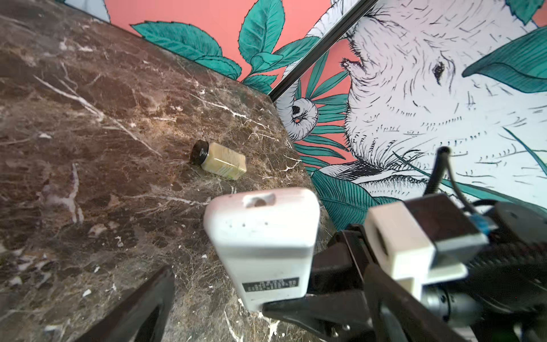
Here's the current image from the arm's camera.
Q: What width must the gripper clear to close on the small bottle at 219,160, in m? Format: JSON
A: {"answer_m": 0.052}
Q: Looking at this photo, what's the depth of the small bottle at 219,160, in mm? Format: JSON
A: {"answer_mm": 357}
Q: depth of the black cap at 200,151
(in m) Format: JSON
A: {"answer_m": 0.338}
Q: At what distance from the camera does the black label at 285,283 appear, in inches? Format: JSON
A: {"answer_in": 4.9}
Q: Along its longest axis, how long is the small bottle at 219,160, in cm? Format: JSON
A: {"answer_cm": 10.9}
